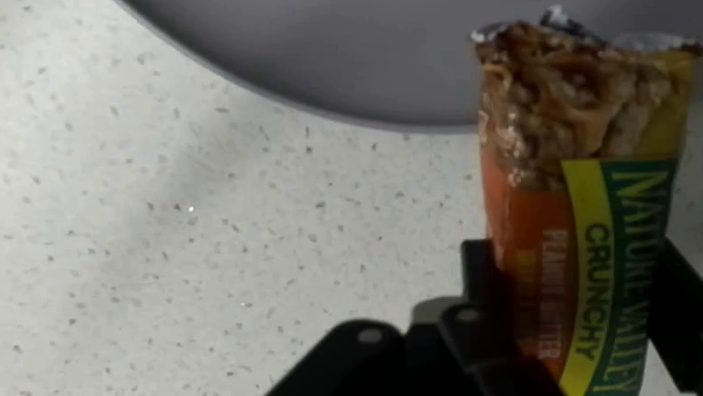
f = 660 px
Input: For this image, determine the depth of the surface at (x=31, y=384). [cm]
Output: 27.6
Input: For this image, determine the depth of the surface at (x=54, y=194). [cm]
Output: 24.6
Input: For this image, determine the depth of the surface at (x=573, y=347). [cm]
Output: 14.2
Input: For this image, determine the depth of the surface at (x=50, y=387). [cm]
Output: 27.5
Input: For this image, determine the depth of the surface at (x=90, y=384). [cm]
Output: 27.3
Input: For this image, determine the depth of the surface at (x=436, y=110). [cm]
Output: 20.7
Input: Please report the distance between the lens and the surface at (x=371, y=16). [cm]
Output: 20.6
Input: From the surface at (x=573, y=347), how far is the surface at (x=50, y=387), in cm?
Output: 21.6
